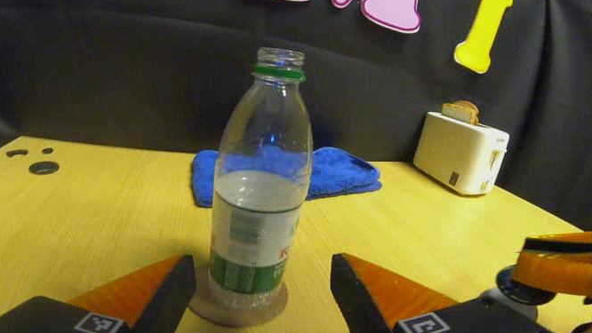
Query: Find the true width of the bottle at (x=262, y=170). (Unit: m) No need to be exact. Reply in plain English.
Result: The real width of the bottle at (x=262, y=170) is roughly 0.06 meters.
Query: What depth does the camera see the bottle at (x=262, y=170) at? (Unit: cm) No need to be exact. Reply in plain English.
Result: The bottle at (x=262, y=170) lies at roughly 17 centimeters from the camera.
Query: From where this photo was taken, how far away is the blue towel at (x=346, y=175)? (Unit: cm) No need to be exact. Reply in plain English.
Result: The blue towel at (x=346, y=175) has a depth from the camera of 50 centimeters.
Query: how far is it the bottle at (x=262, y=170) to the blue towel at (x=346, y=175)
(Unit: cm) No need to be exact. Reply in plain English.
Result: The vector from the bottle at (x=262, y=170) to the blue towel at (x=346, y=175) has a length of 37 centimeters.
